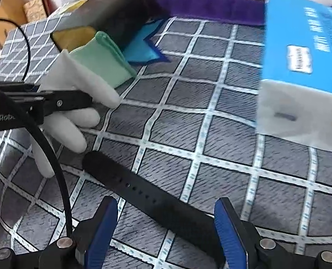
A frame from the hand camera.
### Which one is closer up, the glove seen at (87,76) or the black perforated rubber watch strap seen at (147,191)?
The black perforated rubber watch strap, it seems.

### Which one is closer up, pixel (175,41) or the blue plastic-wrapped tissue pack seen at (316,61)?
The blue plastic-wrapped tissue pack seen at (316,61), it seems.

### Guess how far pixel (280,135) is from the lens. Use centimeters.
It's about 14.2 centimeters away.

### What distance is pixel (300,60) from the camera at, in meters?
Roughly 0.111 meters from the viewpoint.

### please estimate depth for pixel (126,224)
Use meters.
Somewhere near 0.140 meters.

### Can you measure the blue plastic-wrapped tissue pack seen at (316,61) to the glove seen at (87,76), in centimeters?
Straight line: 17.9 centimeters.

